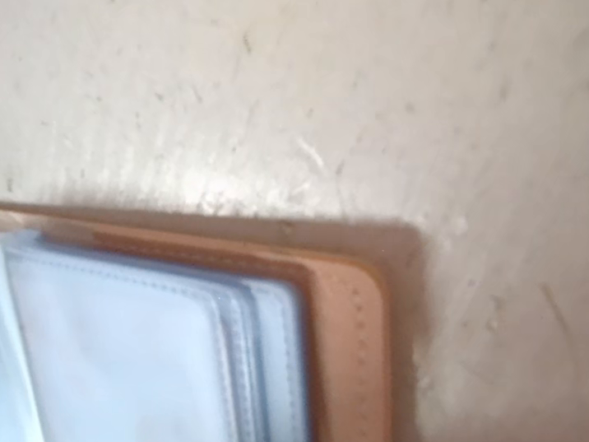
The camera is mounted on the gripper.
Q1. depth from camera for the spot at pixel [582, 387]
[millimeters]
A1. 80 millimeters, roughly.

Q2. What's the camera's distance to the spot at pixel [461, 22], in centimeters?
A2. Depth: 7.3 centimeters.

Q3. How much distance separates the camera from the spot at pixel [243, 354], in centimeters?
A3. That's 9.6 centimeters.

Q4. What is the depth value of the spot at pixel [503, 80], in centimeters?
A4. Close to 7.3 centimeters.

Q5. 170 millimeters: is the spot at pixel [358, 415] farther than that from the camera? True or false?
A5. false

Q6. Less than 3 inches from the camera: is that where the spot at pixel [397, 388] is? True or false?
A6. false

